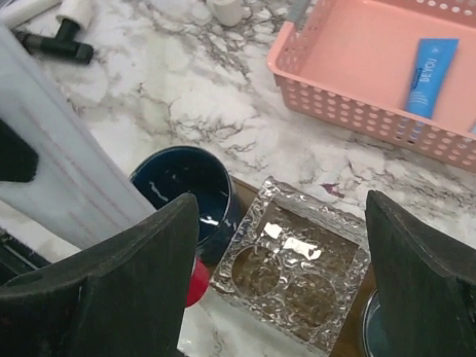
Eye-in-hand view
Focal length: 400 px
Checking alignment with the brown wooden tray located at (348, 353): does the arm go left or right? -> Looks like right.
Is the gripper going to be short of the pink basket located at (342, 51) even after moving 610mm in the direction it points? True or false? -> false
How far must you still advance to be level with the blue tube? -> Looks like 301mm.
Along the approach direction, how far must the gripper still advance to reach the brown wooden tray? -> Estimated 7mm.
